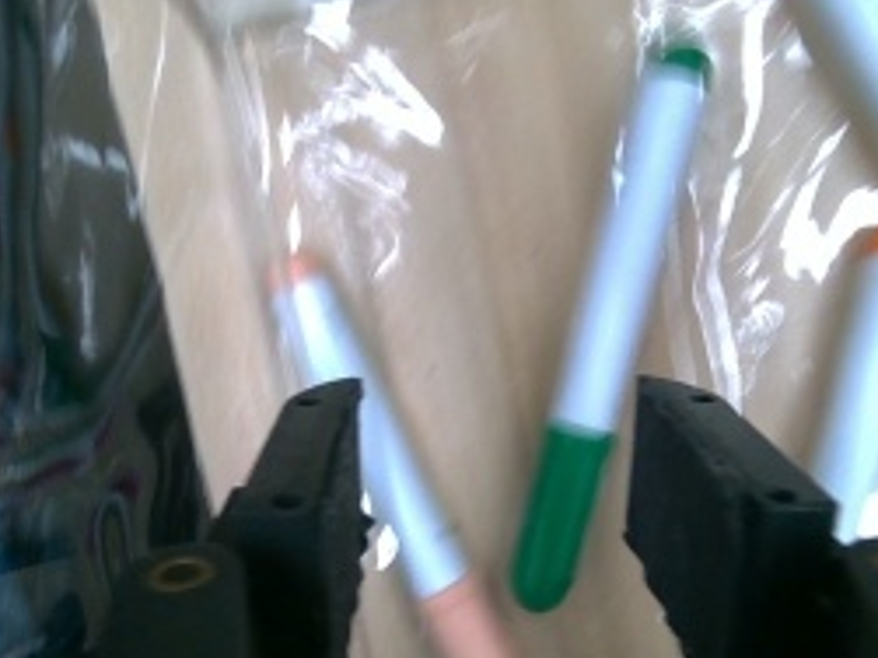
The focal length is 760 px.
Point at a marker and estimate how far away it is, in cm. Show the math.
Position in the image: (606, 334)
Edge pixels: (532, 606), (685, 42)
Apparent size = √((685 − 532)² + (606 − 42)²) = 584 px
Physical size ≈ 14.1 cm
Depth = focal length × physical size ÷ apparent size = 760 × 14.1 ÷ 584 = 18.3 cm
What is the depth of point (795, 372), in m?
0.186
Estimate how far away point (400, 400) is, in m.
0.195
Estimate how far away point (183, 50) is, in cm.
19.1
